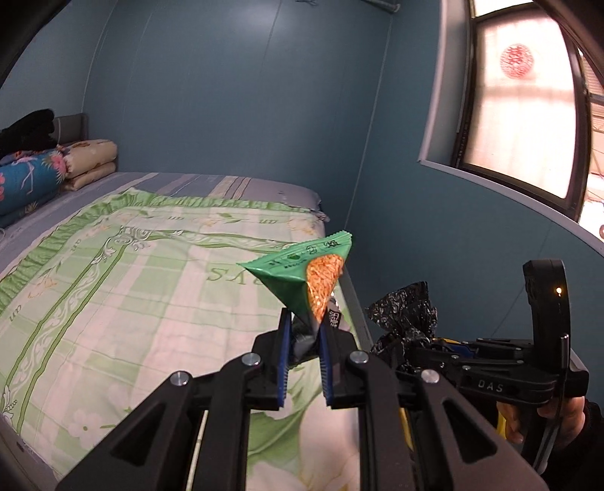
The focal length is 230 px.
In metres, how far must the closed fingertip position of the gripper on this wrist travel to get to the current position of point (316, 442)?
0.256

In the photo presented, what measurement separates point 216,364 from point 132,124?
6.747 feet

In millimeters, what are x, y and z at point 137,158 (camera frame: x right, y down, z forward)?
(-1390, -828, 1468)

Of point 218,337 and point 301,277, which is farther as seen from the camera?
point 218,337

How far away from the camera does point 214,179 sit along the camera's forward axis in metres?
1.458

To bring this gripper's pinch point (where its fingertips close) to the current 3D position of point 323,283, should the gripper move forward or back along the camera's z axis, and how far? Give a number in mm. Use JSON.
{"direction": "back", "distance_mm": 21}

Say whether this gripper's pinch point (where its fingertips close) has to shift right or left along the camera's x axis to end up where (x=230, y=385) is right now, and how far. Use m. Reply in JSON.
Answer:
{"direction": "left", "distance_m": 0.023}

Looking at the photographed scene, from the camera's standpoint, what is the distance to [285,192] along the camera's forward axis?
139.4 centimetres

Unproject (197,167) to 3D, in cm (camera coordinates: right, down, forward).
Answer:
(-80.6, -69.4, 157.3)

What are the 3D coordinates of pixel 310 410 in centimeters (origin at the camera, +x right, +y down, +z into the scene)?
(1.3, 23.3, 29.8)

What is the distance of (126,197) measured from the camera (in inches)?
33.93

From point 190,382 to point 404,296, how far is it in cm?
24.1

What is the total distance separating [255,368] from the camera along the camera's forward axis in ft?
0.248

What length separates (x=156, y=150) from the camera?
146.3cm

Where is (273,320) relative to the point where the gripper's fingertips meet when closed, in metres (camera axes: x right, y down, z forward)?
(-0.058, 0.096, 0.330)

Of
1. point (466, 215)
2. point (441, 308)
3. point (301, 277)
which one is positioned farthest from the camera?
point (441, 308)

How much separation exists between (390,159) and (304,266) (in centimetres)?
126.8

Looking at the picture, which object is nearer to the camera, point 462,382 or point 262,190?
point 462,382

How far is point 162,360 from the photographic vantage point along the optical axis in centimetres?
31.5

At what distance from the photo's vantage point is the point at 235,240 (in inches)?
28.03

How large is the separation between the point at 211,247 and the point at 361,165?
138.1 cm

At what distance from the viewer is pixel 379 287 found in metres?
1.110

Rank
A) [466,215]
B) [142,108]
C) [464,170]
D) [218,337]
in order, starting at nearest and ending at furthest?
[218,337]
[466,215]
[464,170]
[142,108]

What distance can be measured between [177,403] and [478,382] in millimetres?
170

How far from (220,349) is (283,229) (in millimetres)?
544

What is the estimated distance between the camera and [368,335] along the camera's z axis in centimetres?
110.9

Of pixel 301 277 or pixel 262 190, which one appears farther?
pixel 262 190
